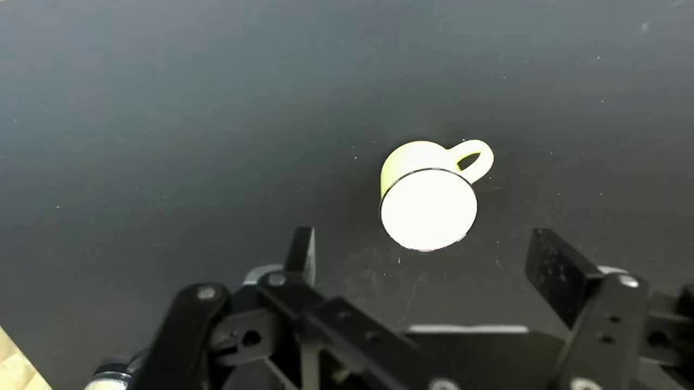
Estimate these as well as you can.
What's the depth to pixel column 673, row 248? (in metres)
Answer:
0.512 metres
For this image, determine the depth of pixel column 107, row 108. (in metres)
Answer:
0.427 metres
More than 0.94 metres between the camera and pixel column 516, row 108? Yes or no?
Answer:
No
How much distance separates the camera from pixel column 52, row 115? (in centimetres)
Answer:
43.0 centimetres
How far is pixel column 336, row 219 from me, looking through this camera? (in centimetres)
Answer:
49.5 centimetres
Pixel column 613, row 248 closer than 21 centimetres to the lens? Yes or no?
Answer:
No
